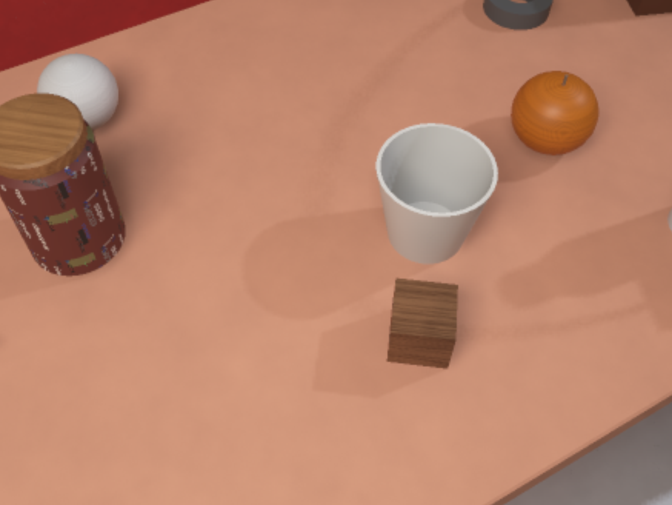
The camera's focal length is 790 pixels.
camera range to the jar at [53, 182] (cm): 51.2
more distant: the cup at [432, 185] or the cube at [423, 324]: cup
the surface at [425, 196]/the surface at [9, 36] closer to camera: surface at [425, 196]
point-to-point distance the cup at [432, 185]–the jar at [53, 182] (cm): 28.8
